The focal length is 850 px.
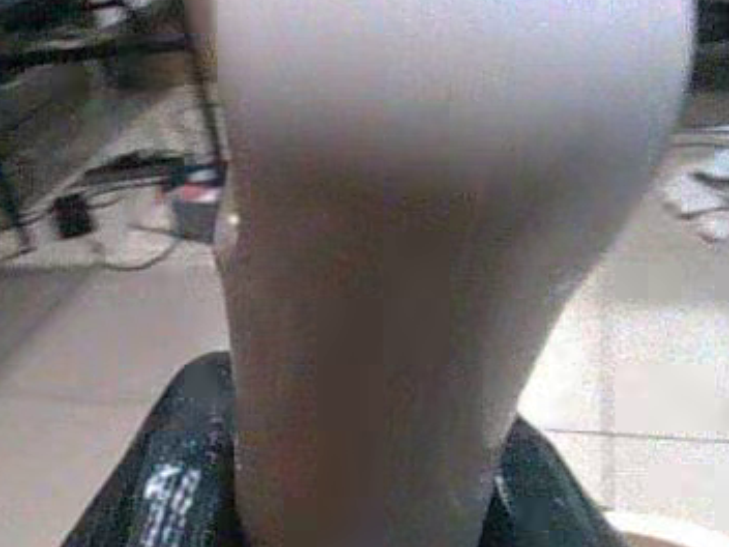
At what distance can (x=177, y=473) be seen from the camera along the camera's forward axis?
6.3 cm

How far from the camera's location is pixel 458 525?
2.41 inches

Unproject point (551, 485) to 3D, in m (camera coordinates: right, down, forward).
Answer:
(0.015, 0.017, 0.068)

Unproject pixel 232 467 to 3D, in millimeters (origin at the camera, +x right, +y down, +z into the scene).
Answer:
(-10, 15, 64)

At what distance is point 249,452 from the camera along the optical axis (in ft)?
0.195

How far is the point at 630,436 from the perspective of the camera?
1.068 m

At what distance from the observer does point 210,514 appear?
0.061m

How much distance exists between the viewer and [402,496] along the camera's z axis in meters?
0.057

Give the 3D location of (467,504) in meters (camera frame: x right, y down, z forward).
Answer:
(0.007, 0.017, 0.061)

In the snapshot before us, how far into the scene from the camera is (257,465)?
0.194ft

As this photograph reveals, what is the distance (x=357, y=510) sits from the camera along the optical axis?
0.058 meters

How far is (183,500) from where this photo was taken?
0.202ft
